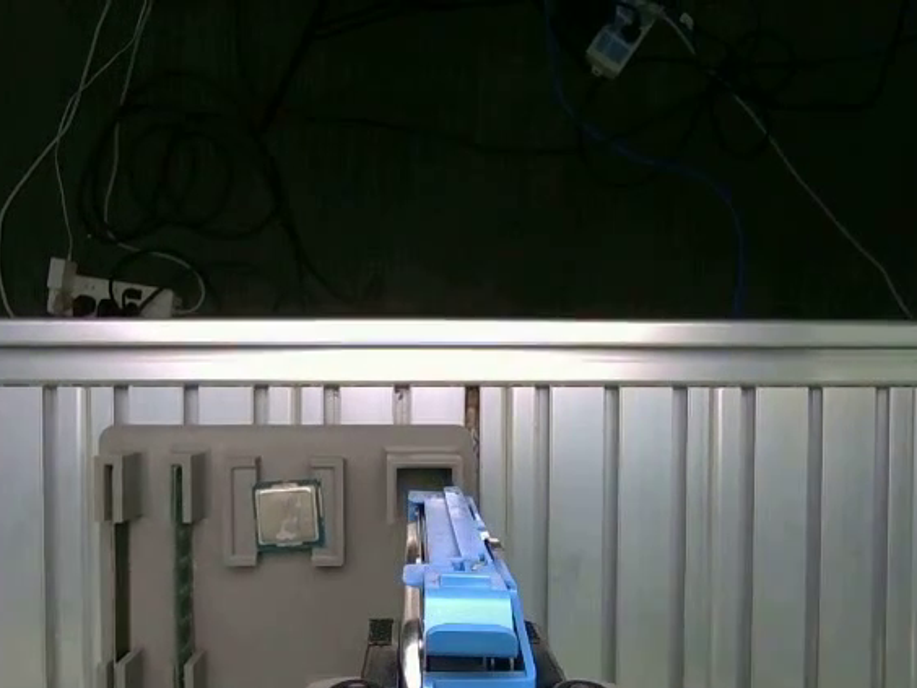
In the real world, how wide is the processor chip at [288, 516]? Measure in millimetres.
35 mm
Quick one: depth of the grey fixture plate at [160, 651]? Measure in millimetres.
355 mm
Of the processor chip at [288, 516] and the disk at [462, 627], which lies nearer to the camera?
the disk
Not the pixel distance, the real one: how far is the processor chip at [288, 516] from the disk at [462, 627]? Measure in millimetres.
236 mm
